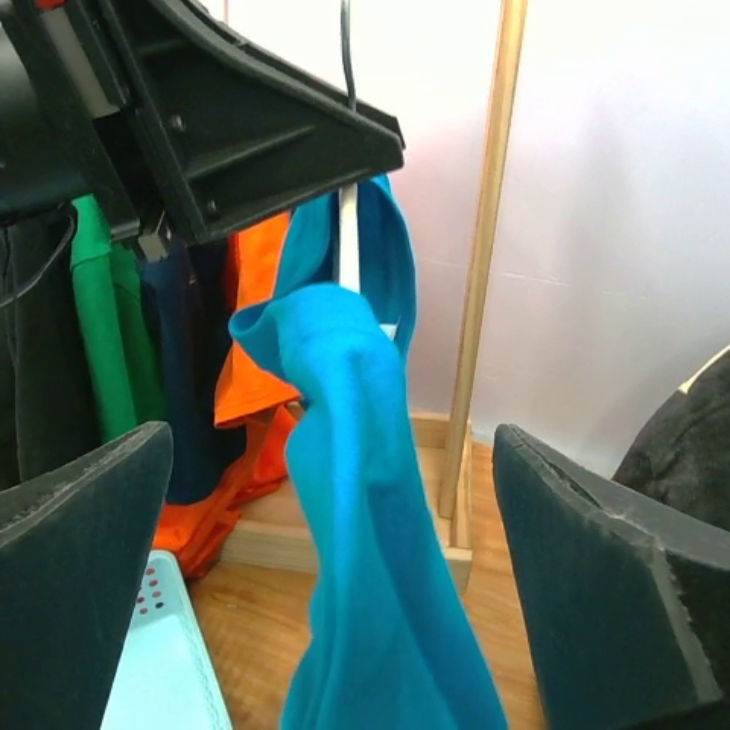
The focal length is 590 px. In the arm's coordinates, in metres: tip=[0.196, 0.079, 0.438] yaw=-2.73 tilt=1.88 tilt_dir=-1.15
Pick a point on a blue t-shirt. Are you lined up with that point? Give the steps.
Blue t-shirt: pixel (393, 660)
Going straight down, the gripper lands at: (330, 439)
Error right in the picture ≈ 0.013 m
Error up in the picture ≈ -0.049 m
Picture right, in the arm's axes = (cos(yaw), sin(yaw)) = (cos(-2.73), sin(-2.73)) = (-0.916, -0.400)
Picture up, in the arm's axes = (-sin(yaw), cos(yaw)) = (0.400, -0.916)
Move = error right × picture right + error up × picture up = 0.013 × (-0.916, -0.400) + (-0.049) × (0.400, -0.916) = (-0.032, 0.040) m
New position = tip + move = (0.196, 0.079) + (-0.032, 0.040) = (0.164, 0.119) m
Distance to move = √((-0.032)² + 0.040²) = 0.051 m
Lined up (within 0.02 m)? 0.051 ≥ 0.02, so no
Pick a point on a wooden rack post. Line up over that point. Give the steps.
Wooden rack post: pixel (510, 44)
Going straight down, the gripper lands at: (330, 439)
Error right in the picture ≈ 0.121 m
Error up in the picture ≈ 0.385 m
Picture right, in the arm's axes = (cos(yaw), sin(yaw)) = (cos(-2.73), sin(-2.73)) = (-0.916, -0.400)
Picture up, in the arm's axes = (-sin(yaw), cos(yaw)) = (0.400, -0.916)
Move = error right × picture right + error up × picture up = 0.121 × (-0.916, -0.400) + 0.385 × (0.400, -0.916) = (0.043, -0.401) m
New position = tip + move = (0.196, 0.079) + (0.043, -0.401) = (0.239, -0.322) m
Distance to move = √(0.043² + (-0.401)²) = 0.403 m
Already lined up (within 0.02 m)? 0.403 ≥ 0.02, so no
